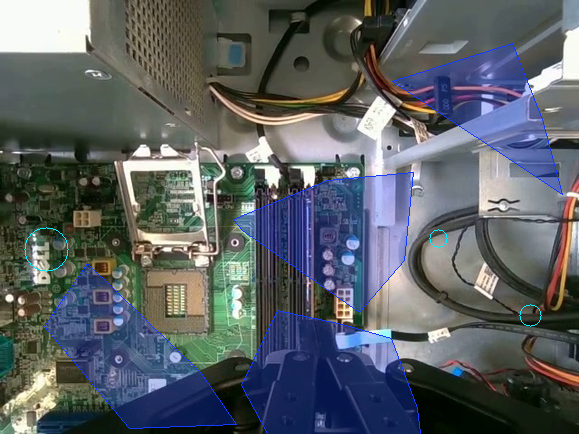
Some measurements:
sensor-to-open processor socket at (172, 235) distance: 0.215 metres.
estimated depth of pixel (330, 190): 0.223 metres.
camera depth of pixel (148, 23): 0.113 metres.
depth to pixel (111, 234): 0.223 metres.
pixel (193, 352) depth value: 0.228 metres.
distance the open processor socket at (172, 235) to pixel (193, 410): 0.139 metres.
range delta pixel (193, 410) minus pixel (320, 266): -0.127 metres.
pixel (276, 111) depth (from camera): 0.218 metres.
